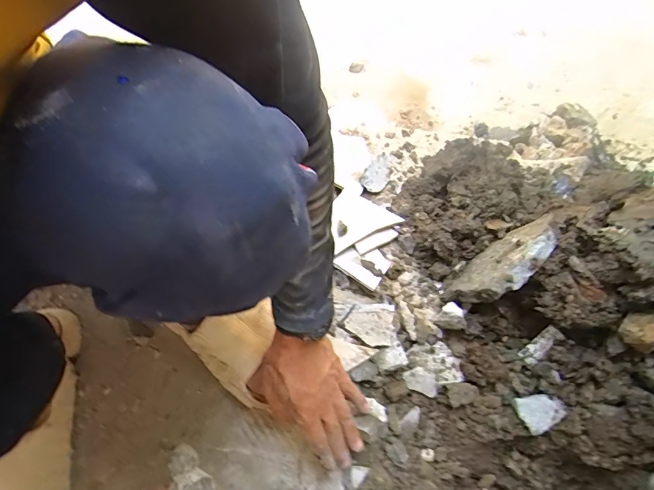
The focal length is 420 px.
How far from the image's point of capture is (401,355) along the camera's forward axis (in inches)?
23.00

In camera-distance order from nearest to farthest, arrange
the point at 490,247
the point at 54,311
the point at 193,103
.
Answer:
the point at 193,103, the point at 54,311, the point at 490,247

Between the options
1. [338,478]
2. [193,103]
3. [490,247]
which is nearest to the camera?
[193,103]

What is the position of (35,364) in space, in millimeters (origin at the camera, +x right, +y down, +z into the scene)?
(-319, 131, 453)

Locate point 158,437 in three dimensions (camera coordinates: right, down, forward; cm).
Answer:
(-21.4, 24.4, 52.6)

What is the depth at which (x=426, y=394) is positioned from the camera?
592 mm

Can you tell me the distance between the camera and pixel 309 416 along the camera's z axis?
45.8 centimetres

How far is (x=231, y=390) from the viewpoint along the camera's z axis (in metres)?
0.53

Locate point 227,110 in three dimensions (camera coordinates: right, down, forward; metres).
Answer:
(-0.041, -0.055, 0.170)

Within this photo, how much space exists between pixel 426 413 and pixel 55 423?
480 millimetres

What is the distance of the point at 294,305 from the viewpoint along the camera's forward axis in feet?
1.36

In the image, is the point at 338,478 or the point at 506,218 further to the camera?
the point at 506,218

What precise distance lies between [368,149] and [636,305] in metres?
0.50

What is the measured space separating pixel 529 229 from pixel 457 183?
160 mm

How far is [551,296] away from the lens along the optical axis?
1.865ft

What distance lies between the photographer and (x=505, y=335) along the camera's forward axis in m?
0.63

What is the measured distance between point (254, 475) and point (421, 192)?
1.721ft

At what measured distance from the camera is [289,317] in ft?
1.39

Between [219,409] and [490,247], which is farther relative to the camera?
[490,247]

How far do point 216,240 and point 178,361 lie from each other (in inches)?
18.05

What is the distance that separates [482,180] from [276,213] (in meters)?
0.61

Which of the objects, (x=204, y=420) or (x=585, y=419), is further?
(x=585, y=419)

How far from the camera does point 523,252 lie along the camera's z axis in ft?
1.89
